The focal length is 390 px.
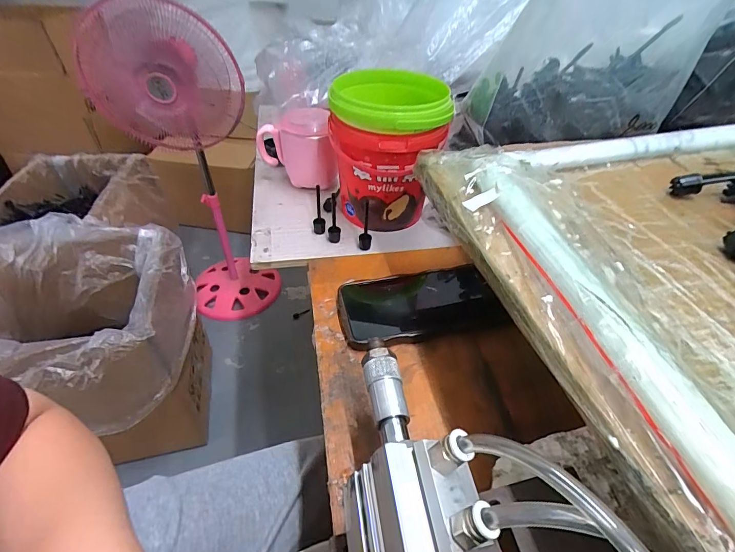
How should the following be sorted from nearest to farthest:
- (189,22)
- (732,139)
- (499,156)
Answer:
(499,156) < (732,139) < (189,22)

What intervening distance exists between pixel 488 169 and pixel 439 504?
0.747 ft

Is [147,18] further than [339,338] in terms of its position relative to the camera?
Yes

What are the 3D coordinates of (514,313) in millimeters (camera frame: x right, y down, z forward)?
(83, 21, 222)

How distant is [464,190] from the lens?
11.55 inches

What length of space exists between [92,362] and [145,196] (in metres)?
0.674

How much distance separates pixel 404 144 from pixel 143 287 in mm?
612

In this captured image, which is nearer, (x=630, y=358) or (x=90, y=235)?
(x=630, y=358)

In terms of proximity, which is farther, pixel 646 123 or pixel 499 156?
pixel 646 123

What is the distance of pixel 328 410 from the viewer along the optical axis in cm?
31.1

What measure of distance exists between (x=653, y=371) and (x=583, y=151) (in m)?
0.223

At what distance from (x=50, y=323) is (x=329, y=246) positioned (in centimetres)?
81.9

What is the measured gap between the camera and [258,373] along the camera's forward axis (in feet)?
3.892

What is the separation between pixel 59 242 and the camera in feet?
2.719

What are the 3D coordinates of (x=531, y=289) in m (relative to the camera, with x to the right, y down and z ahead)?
(0.092, 0.008, 0.219)

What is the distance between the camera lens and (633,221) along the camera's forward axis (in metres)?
0.273

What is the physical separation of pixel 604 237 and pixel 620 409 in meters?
0.130

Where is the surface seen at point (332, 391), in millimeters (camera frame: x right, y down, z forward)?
(-28, 94, 321)

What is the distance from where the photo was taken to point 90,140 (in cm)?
144.3

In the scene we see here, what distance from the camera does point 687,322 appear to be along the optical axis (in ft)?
0.674

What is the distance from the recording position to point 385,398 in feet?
0.781

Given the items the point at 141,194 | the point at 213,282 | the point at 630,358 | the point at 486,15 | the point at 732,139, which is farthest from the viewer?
the point at 213,282

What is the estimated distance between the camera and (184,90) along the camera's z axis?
2.764ft
